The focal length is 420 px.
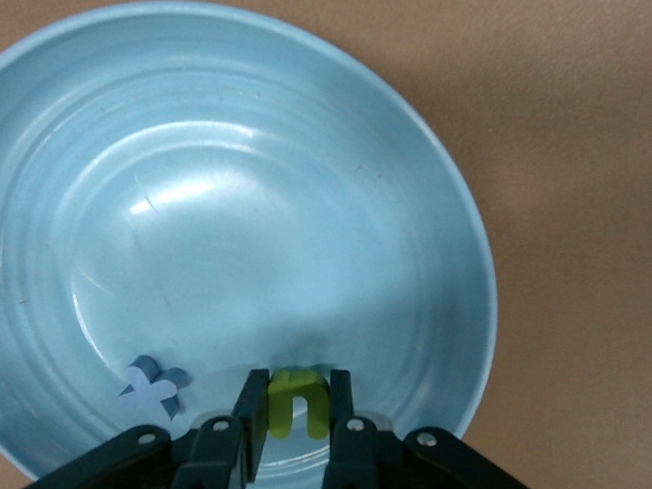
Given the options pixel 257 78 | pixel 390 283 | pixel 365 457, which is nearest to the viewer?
pixel 365 457

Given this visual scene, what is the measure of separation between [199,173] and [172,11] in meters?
0.052

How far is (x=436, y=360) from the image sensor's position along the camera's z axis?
5.91 inches

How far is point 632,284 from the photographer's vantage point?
151mm

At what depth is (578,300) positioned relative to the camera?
0.504ft

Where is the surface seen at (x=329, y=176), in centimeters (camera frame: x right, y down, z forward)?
(0.1, -2.3, 14.4)

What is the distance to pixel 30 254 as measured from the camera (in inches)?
6.24

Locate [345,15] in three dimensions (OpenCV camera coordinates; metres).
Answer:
(0.006, -0.074, 0.135)

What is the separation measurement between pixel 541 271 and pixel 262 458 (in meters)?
0.136

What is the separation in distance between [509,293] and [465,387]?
0.132 ft

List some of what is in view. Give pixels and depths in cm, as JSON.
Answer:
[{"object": "blue plate", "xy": [427, 184], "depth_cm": 12.9}]

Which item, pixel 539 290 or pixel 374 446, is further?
pixel 539 290

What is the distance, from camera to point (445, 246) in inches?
5.34

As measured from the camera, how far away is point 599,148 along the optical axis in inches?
5.49

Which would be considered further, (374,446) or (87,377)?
(87,377)

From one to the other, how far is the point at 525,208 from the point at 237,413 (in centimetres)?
11.9

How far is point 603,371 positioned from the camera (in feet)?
0.526

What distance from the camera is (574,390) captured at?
0.163 metres
